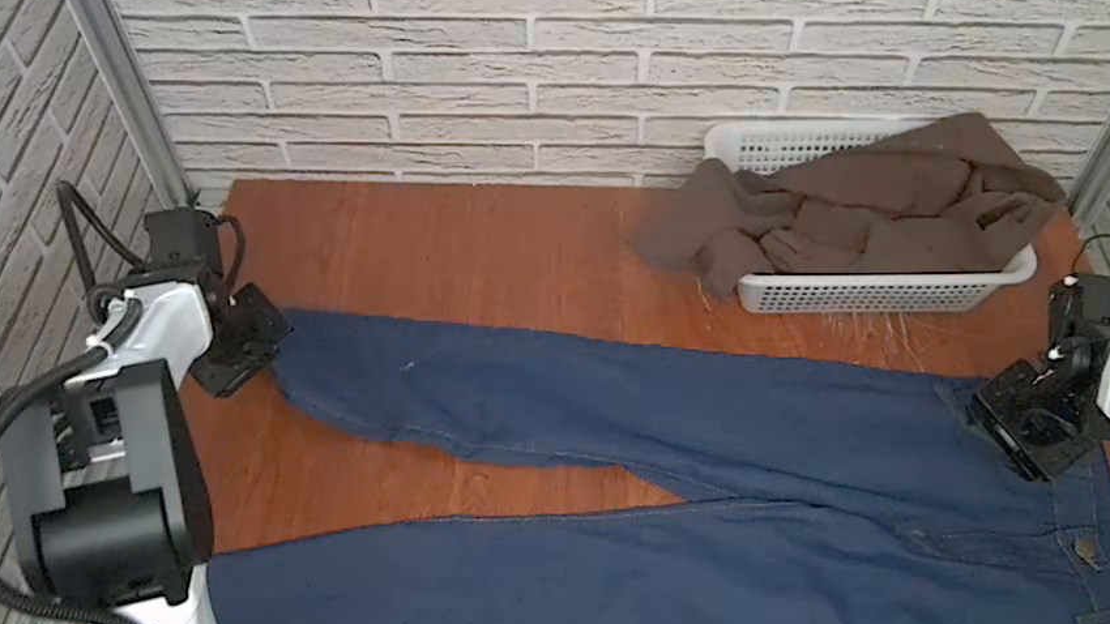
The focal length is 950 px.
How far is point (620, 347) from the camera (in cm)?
110.8
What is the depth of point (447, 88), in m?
1.157
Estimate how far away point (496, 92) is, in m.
1.160
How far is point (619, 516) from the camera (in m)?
0.951
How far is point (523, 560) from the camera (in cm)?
94.1
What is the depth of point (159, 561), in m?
0.541
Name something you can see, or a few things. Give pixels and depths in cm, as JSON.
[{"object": "brown trousers", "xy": [812, 213], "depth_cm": 117.8}, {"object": "white plastic laundry basket", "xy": [751, 150], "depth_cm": 120.9}]
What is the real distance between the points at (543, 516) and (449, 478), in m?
0.110
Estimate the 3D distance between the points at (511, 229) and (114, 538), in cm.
75.3
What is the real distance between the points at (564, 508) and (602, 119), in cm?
50.0
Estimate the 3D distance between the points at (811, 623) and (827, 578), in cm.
5.0
